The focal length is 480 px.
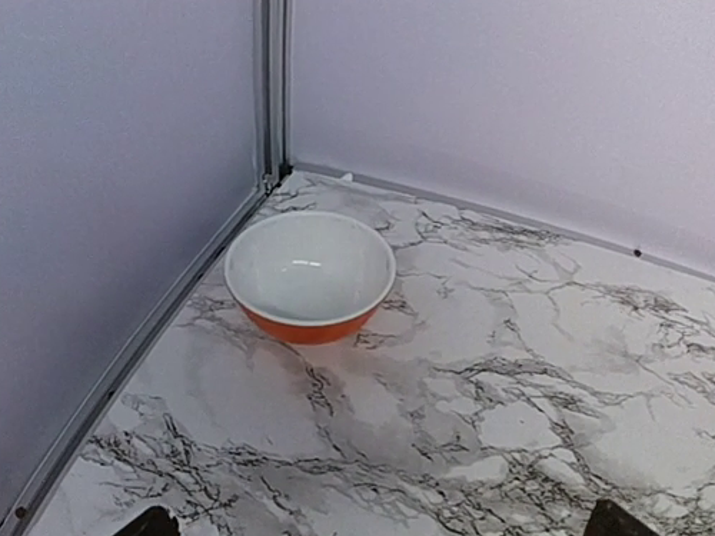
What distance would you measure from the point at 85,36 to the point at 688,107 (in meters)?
0.514

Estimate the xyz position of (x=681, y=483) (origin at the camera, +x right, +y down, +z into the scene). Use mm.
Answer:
(228, 151, 264)

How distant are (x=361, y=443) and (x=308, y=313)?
4.15 inches

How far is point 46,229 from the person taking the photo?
0.891 feet

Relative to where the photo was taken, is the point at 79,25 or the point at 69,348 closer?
the point at 79,25

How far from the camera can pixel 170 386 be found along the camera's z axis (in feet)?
1.016

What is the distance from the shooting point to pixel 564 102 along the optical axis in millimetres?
427

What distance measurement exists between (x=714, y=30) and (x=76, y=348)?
0.610 metres

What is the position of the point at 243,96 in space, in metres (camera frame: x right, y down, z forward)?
(-0.120, -0.180, 0.478)

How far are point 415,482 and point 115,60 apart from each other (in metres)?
0.344

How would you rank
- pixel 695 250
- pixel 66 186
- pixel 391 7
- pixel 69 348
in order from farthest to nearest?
pixel 695 250 > pixel 391 7 > pixel 69 348 > pixel 66 186

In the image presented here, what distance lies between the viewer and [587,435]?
11.68 inches

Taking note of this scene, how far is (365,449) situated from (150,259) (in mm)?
246

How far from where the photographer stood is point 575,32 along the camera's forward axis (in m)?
0.382

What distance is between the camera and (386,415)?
306 millimetres

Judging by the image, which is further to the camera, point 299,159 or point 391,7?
point 299,159

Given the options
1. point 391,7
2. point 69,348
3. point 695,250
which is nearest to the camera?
point 69,348

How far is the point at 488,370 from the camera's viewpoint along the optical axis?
338 mm

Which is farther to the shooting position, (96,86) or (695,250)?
(695,250)

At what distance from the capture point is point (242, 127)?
492 mm

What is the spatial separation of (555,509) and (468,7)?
0.422 meters

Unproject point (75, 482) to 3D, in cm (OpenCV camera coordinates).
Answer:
(-17.9, 13.2, 24.7)

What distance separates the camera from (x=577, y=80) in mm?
410
